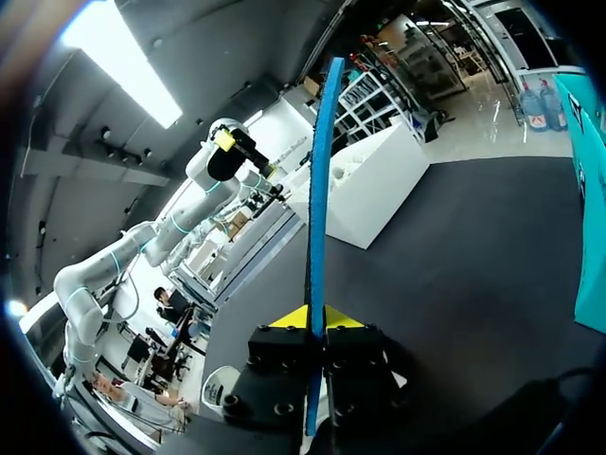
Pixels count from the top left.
Looking through the camera, the spot at (413,186) is about 44.0cm away.
The camera sees the spot at (426,173) at a depth of 44.2cm.
From the viewpoint of this photo, the spot at (400,268) is 30.8cm away.
A straight line from the spot at (487,250) to the spot at (372,221) would be 24.6cm long.
Checking the spot at (217,303) against the spot at (487,250), the farther from the camera turns out to be the spot at (217,303).
In the depth comparison of the spot at (382,323) and the spot at (372,221), the closer one is the spot at (382,323).
The distance of the spot at (400,268) from the spot at (426,173) is about 28.9cm.
